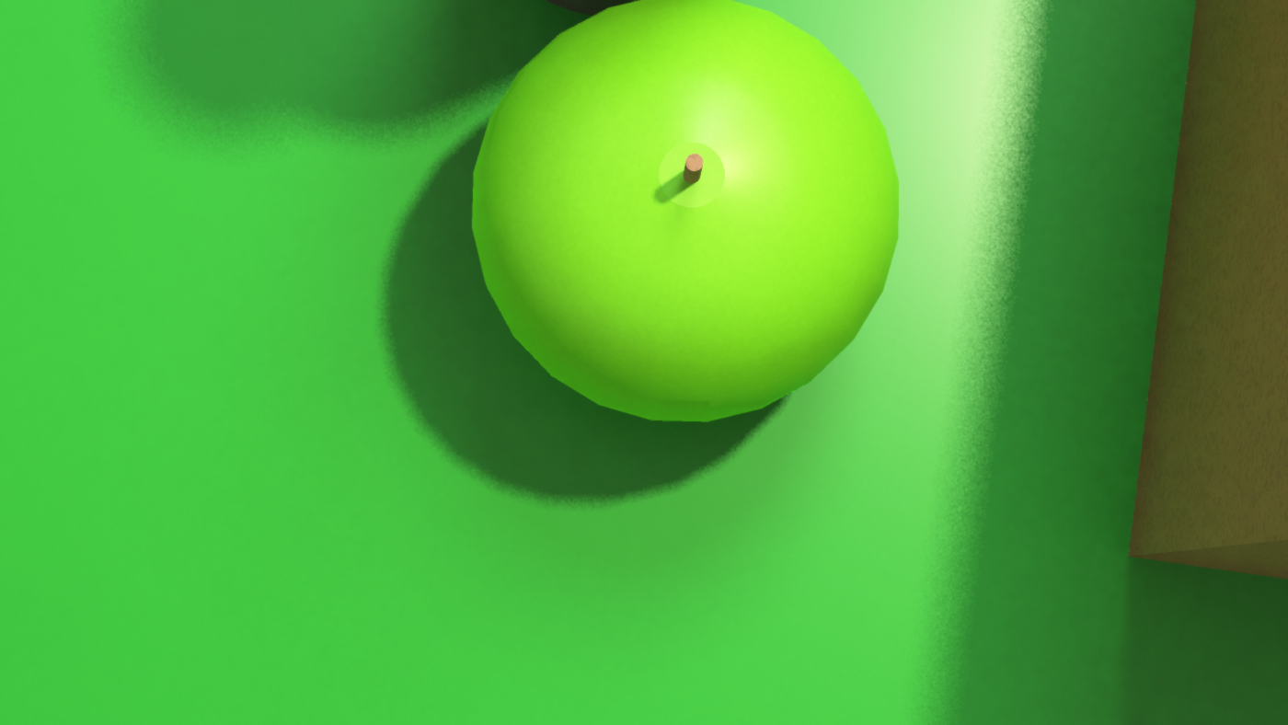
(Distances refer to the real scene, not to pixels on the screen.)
the point at (x=545, y=94) distance from the point at (x=1201, y=562):
131 mm
the point at (x=1142, y=607) distance from the point at (x=400, y=626):
122 mm
the point at (x=633, y=553) distance from the point at (x=109, y=628):
87 mm
depth of the point at (x=400, y=626):
413 mm
